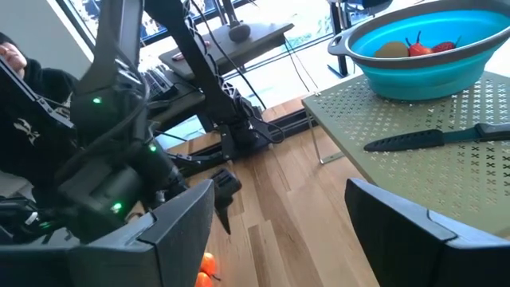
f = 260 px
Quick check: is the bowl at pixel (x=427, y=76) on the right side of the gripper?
Yes
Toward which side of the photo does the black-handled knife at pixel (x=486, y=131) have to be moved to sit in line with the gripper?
Left
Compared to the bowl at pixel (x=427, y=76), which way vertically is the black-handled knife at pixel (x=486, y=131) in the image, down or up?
Down
